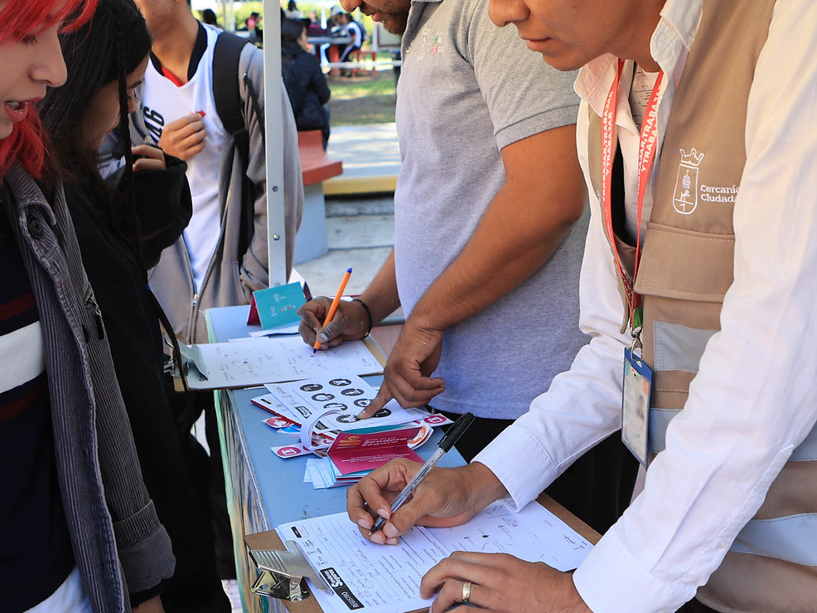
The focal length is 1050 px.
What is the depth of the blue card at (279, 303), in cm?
250.8
